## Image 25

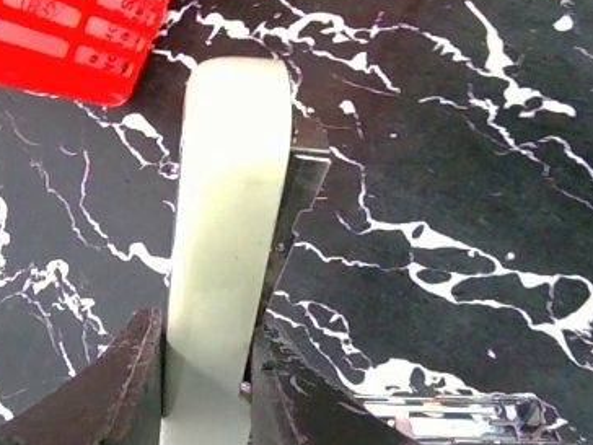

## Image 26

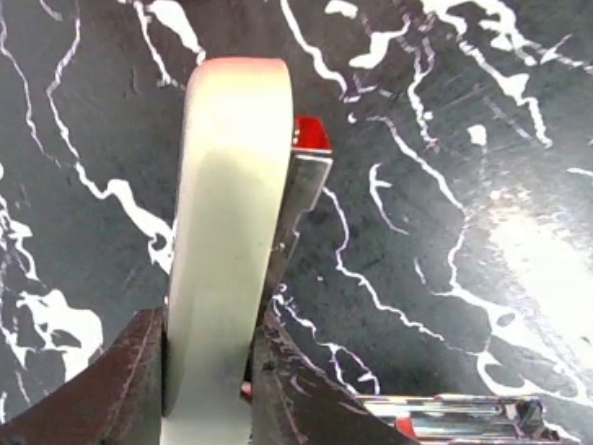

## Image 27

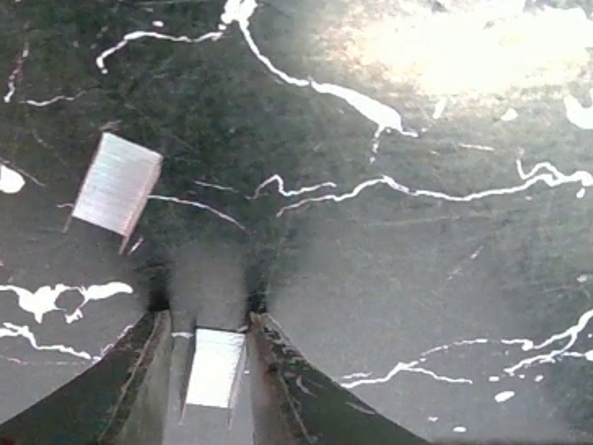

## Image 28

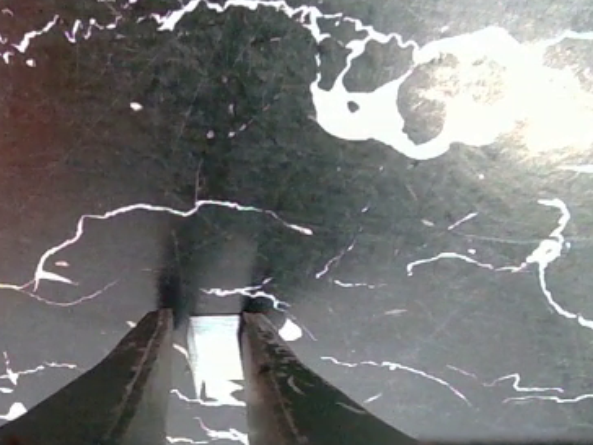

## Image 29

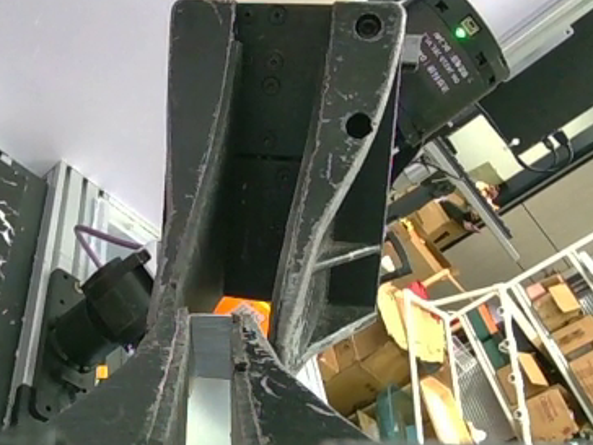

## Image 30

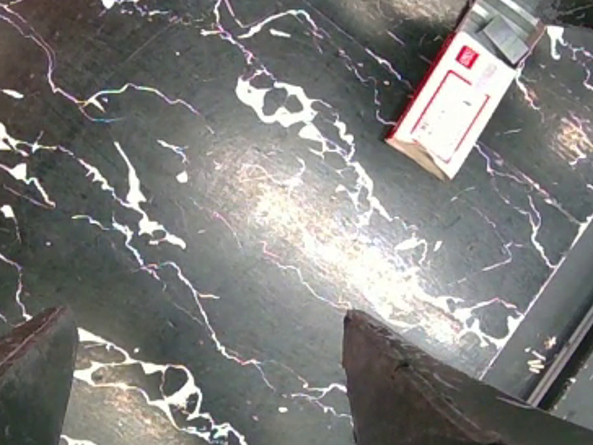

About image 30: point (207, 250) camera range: 12.9 inches
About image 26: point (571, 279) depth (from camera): 9.1 inches
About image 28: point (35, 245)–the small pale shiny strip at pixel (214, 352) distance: 2.0 inches
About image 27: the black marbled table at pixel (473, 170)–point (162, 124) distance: 2.5 inches
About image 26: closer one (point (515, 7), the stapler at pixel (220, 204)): the stapler at pixel (220, 204)
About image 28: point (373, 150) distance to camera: 5.0 inches
